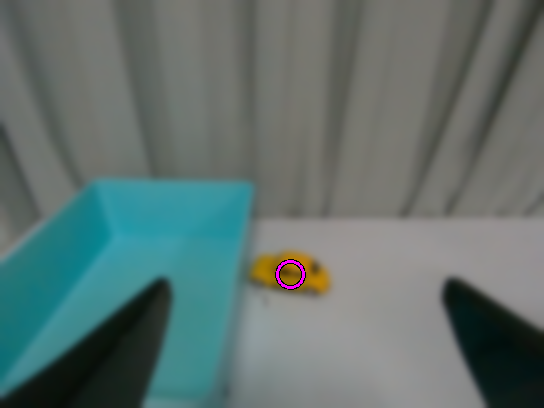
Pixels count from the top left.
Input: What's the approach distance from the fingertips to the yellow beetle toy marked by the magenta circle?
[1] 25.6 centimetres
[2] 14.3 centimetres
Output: 1
